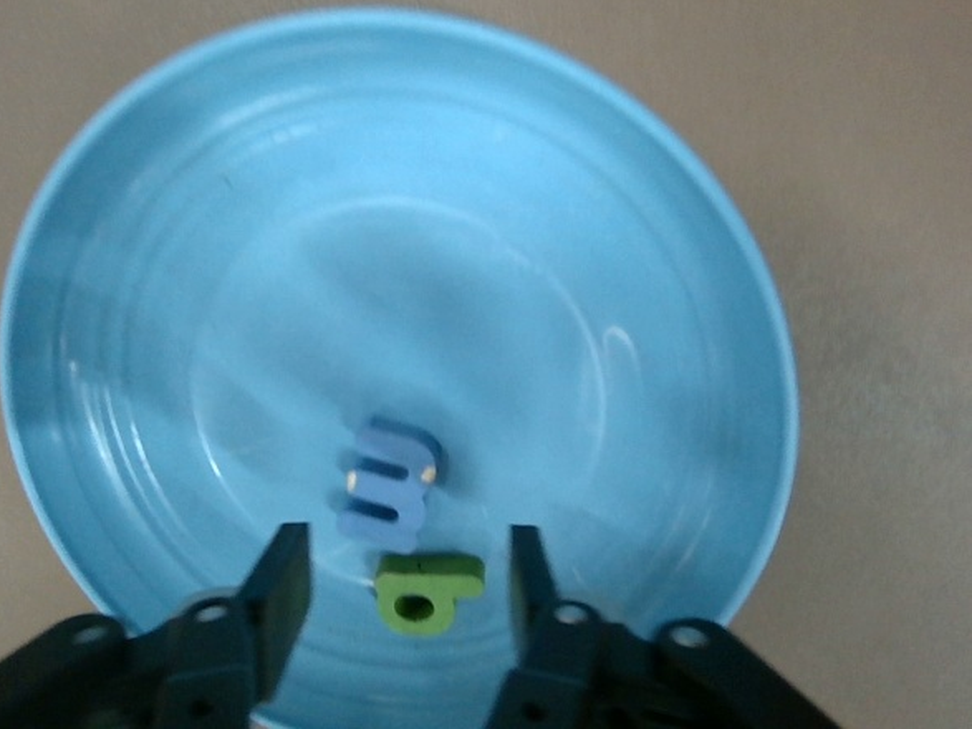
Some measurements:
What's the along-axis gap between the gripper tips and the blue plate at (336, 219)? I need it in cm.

0.7

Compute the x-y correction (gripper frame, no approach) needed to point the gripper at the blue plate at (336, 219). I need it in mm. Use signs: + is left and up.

+18, +92

